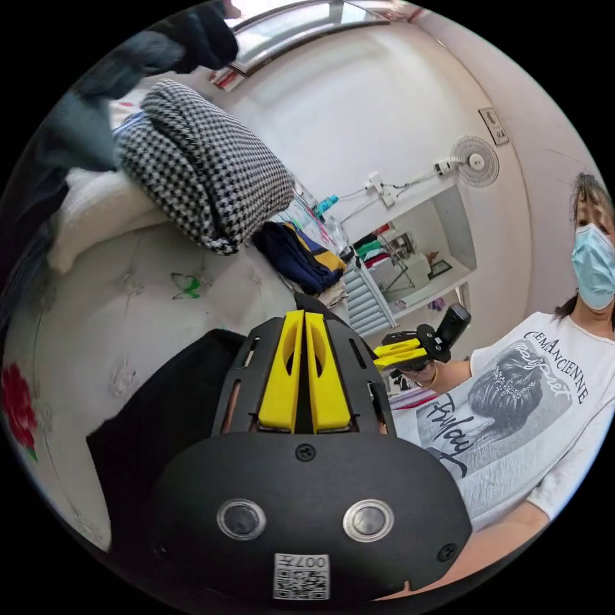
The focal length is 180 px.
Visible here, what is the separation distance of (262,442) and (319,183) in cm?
217.6

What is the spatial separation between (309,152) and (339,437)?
224.2cm

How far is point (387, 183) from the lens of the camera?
5.164 ft

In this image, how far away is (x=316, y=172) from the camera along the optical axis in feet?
5.215

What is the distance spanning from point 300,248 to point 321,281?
5.76 inches

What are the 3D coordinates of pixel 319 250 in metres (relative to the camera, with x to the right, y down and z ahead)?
(0.044, -0.282, 0.778)

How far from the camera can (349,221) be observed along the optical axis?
6.200 feet

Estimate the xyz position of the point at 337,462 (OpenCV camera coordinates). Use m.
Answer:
(0.009, 0.046, 0.044)

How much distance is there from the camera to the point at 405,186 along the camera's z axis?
155.9 cm

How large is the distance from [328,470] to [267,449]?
2.0cm

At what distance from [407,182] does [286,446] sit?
7.851 ft

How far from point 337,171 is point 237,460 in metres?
2.206

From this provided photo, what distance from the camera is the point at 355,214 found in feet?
6.009

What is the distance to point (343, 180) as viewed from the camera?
1613mm

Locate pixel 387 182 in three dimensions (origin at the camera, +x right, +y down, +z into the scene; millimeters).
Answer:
(856, -1442, 1568)

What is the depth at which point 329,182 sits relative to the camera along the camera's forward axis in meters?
1.645

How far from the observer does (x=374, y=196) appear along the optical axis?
1.685 meters

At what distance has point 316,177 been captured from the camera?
1.621 meters
